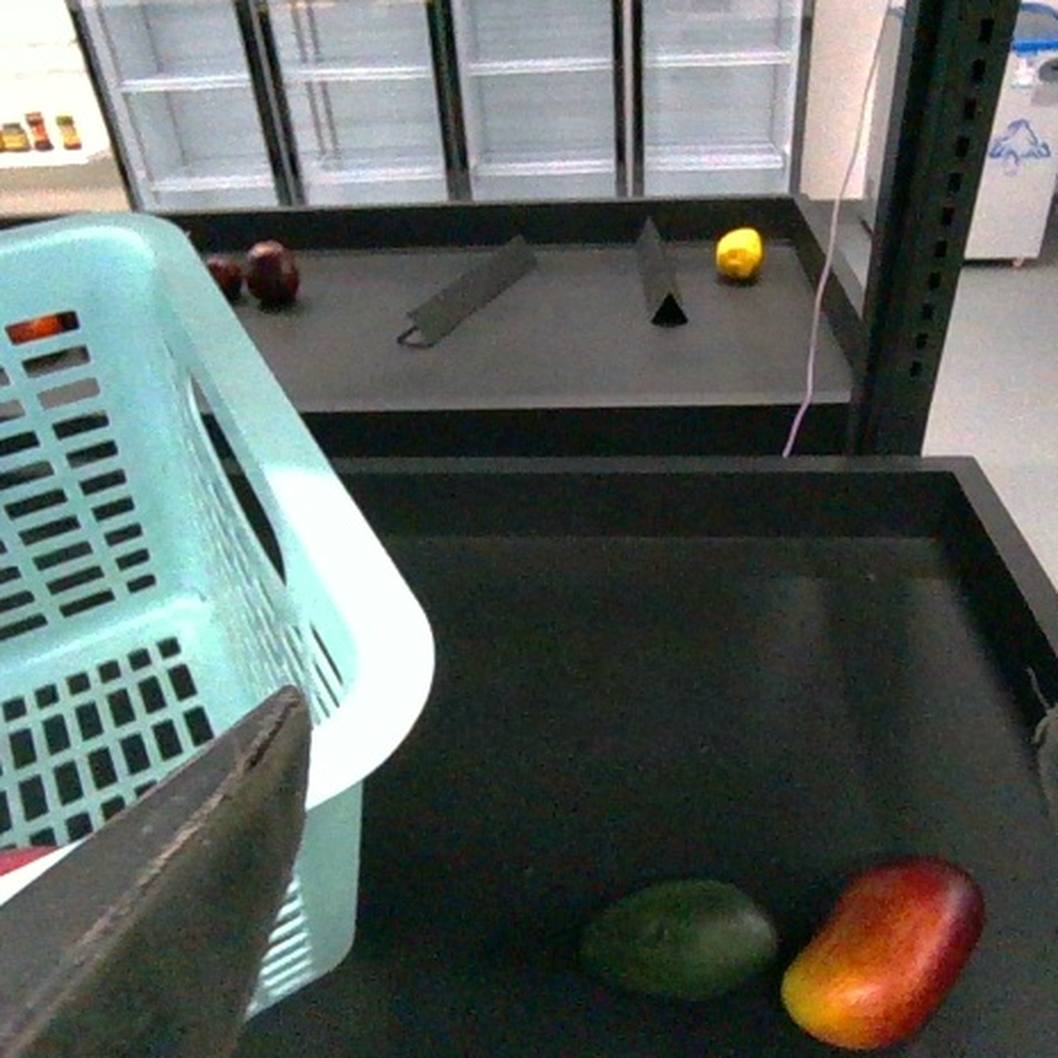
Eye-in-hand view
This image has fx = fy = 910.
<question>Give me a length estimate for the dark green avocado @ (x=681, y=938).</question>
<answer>10.1 centimetres</answer>
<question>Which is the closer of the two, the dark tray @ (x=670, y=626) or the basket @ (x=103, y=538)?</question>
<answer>The basket</answer>
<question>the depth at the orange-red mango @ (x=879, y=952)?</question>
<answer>43.2 centimetres</answer>
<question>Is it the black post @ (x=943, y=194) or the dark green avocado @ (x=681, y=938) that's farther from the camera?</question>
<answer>The black post</answer>
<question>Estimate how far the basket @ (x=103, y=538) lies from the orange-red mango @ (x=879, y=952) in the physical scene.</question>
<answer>41.3 centimetres</answer>
